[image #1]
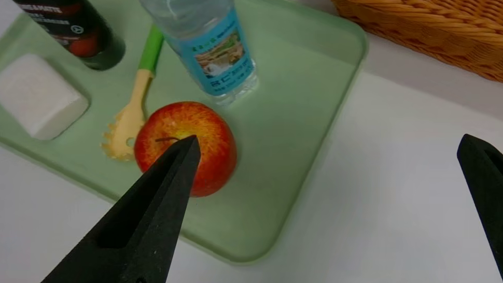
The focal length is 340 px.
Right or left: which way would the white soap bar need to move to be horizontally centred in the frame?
Right.
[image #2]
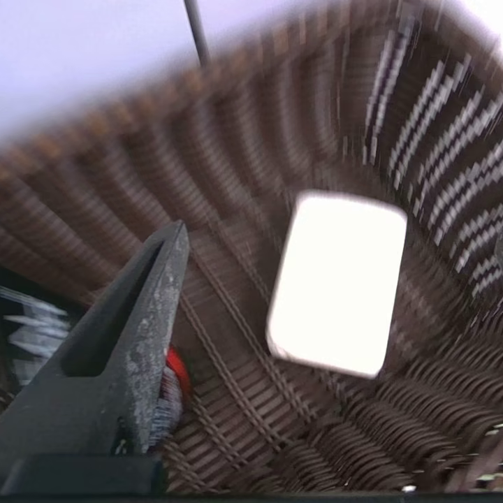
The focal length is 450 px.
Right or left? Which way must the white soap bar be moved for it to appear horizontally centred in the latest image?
Left.
